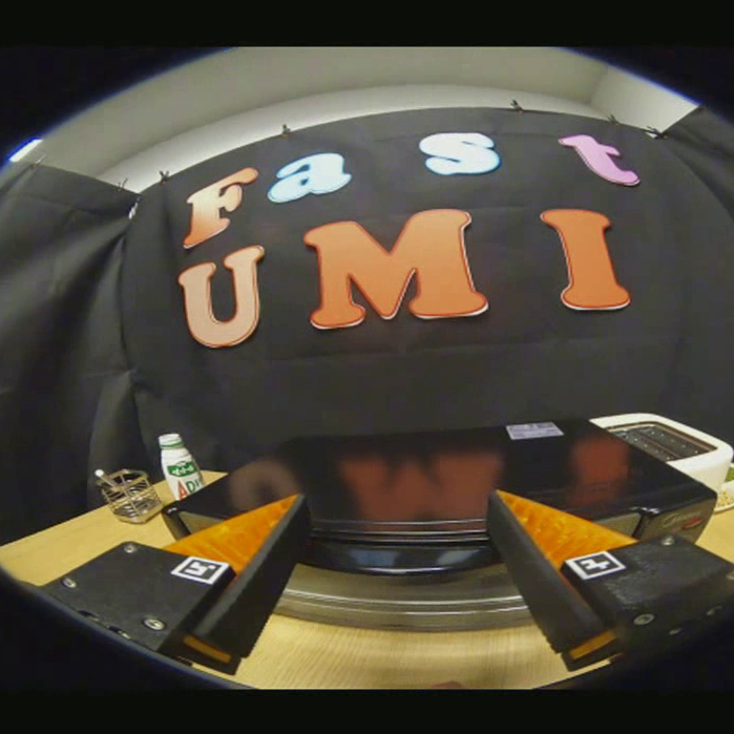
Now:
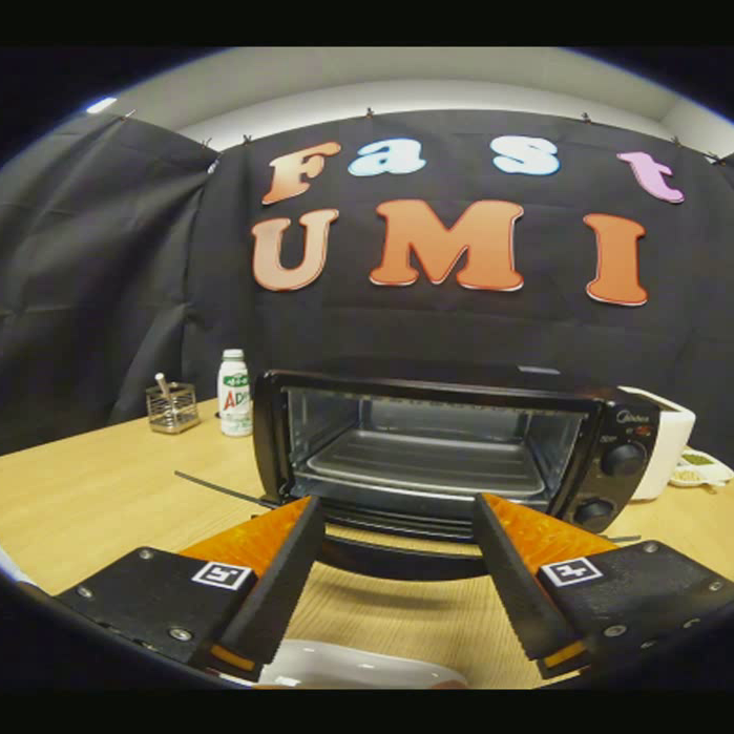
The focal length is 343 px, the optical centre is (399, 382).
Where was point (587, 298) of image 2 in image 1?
[564, 309]
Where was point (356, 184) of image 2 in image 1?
[279, 212]
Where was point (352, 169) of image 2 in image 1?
[272, 195]
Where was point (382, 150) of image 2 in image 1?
[302, 169]
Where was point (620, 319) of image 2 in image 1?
[605, 327]
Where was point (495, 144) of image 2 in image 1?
[424, 145]
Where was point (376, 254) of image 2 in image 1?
[313, 293]
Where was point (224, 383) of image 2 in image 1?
[169, 473]
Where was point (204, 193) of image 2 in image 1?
[126, 242]
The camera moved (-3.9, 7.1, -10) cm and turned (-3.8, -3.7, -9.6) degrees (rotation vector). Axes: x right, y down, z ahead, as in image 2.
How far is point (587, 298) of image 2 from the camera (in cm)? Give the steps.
Match in image 1: (564, 309)
Lens distortion: too large to triangulate
Depth by eye: about 69.6 cm
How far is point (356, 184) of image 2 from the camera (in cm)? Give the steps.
Match in image 1: (279, 212)
Lens distortion: too large to triangulate
Depth by eye: about 77.5 cm
